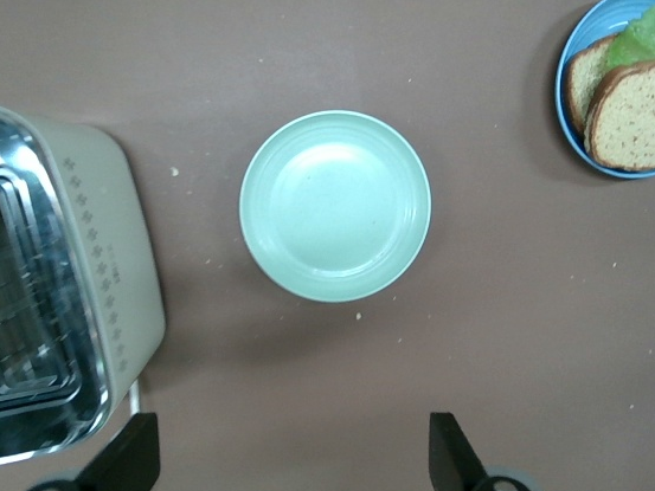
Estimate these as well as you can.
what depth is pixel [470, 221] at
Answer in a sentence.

That's 51.9 centimetres.

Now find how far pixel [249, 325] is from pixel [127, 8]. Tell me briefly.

Best guess: 34.6 centimetres.

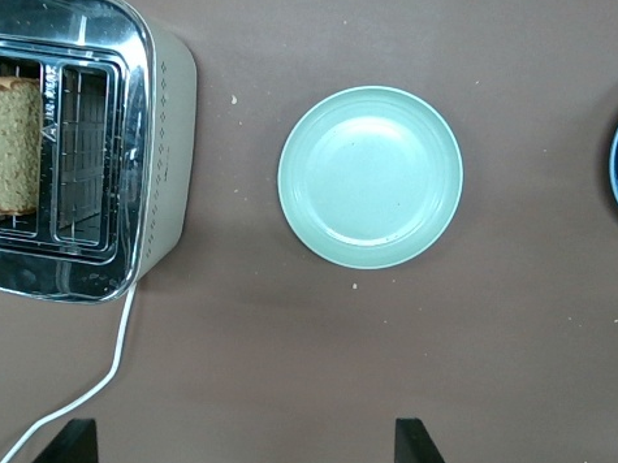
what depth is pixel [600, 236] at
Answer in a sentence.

That's 59.2 centimetres.

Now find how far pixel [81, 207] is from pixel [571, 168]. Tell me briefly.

Best guess: 51.3 centimetres.

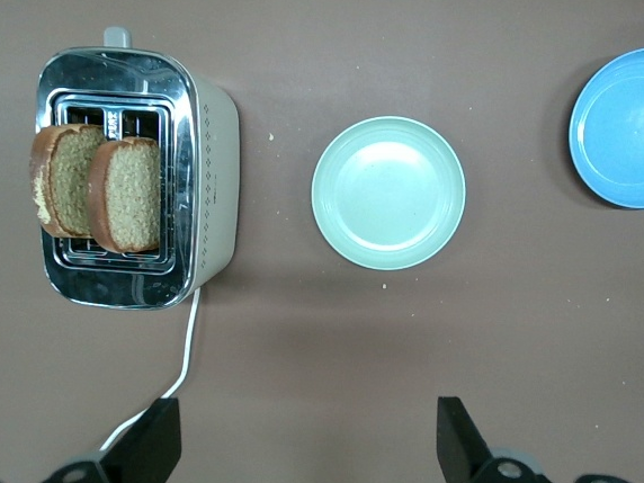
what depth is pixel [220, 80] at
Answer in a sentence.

That's 57.5 centimetres.

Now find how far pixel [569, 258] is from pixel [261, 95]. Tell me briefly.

Best guess: 47.1 centimetres.

